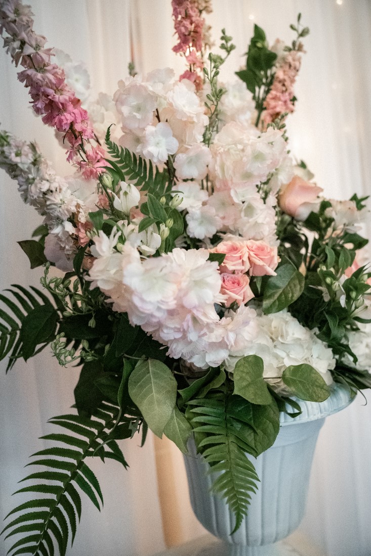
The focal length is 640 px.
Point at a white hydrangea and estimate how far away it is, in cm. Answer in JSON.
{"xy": [285, 349], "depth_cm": 92.8}
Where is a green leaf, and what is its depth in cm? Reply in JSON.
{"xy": [154, 393], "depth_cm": 84.2}
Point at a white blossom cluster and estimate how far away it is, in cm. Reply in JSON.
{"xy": [173, 299], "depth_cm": 74.6}
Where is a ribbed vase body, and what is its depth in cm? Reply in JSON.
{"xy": [273, 482], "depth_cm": 98.1}
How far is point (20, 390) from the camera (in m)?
1.154
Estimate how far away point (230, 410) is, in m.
0.876
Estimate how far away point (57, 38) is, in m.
1.159
